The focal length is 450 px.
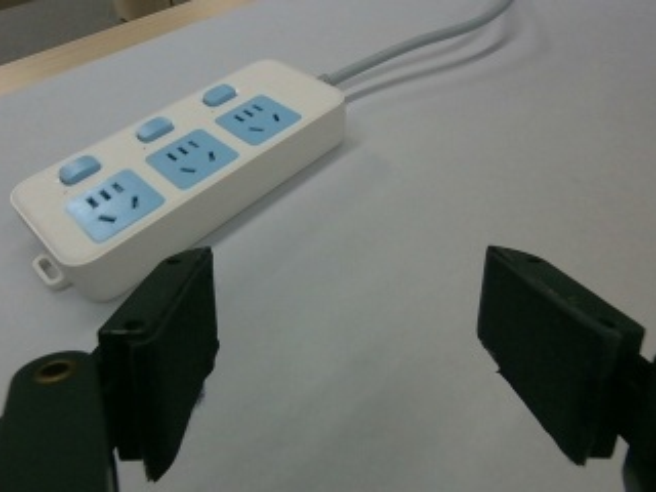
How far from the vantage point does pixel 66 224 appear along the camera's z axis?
0.185 metres

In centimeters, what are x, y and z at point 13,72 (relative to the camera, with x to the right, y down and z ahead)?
(-27.4, -15.1, 37.6)

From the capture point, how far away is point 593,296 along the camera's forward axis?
0.079m

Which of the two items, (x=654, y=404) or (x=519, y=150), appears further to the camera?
(x=519, y=150)

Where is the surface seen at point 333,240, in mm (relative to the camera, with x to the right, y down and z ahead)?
(2, -3, 220)

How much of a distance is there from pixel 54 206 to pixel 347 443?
15.9cm

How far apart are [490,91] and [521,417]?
22.6cm

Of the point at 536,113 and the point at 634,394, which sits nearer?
the point at 634,394

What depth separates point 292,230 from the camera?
0.225 m

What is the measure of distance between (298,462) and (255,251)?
99mm

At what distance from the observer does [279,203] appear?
0.237m

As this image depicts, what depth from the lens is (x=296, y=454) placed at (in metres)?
0.156

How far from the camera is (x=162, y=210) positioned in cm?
19.0

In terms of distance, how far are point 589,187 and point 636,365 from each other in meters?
0.205

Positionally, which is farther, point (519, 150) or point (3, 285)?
point (519, 150)

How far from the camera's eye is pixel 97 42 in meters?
0.412

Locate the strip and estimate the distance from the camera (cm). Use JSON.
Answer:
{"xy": [177, 171], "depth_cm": 20.6}

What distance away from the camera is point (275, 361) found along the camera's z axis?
7.05 inches
